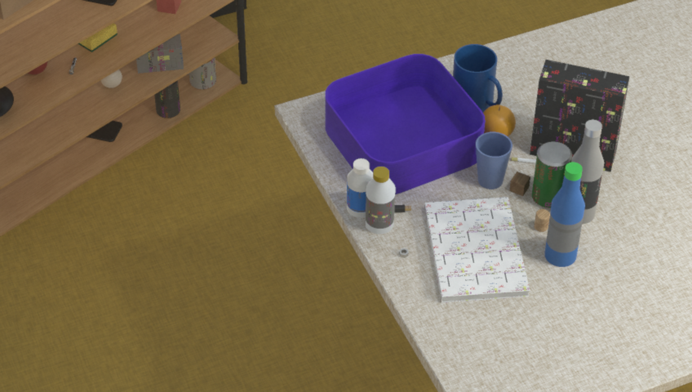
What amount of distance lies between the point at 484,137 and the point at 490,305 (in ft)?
1.172

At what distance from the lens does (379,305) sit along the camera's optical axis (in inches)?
154.68

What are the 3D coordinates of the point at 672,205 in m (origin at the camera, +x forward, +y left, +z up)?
(3.117, -0.629, -0.018)

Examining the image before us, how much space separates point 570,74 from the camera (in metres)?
3.074

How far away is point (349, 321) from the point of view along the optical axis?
12.778 feet

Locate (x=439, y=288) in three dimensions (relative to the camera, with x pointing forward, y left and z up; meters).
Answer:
(2.958, -0.171, -0.170)

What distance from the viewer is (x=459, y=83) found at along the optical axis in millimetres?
3246

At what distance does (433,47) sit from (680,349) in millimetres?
1885

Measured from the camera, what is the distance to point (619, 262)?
3014mm

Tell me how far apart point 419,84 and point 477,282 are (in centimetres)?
55.3

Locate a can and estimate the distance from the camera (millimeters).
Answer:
(549, 171), 3034 millimeters

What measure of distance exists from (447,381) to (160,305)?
1274 mm

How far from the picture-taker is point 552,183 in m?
3.054

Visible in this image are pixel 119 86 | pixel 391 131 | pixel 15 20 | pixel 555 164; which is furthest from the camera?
pixel 119 86

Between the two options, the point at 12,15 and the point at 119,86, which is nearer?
the point at 12,15

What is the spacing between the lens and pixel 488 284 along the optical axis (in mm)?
2952

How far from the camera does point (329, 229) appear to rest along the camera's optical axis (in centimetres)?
410.1

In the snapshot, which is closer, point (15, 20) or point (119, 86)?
point (15, 20)
